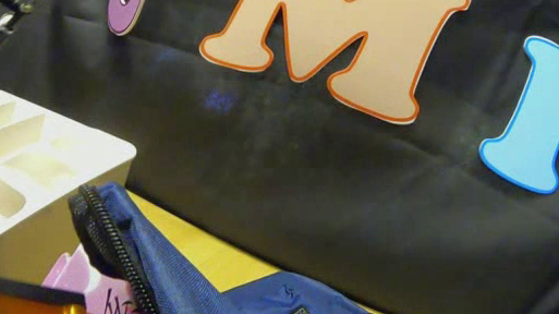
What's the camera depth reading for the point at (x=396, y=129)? Roughly 53.6 centimetres.
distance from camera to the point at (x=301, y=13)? Approximately 53.0 centimetres.
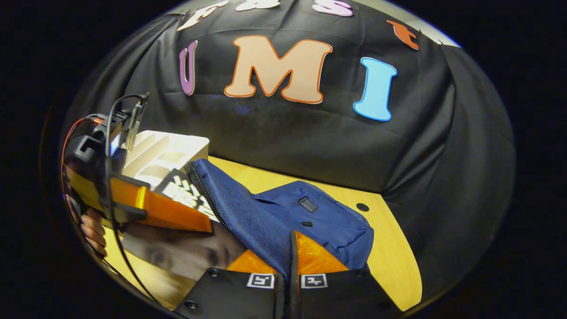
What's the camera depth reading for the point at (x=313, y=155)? Roughly 61.3 centimetres.
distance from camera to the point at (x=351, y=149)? Approximately 57.4 centimetres.
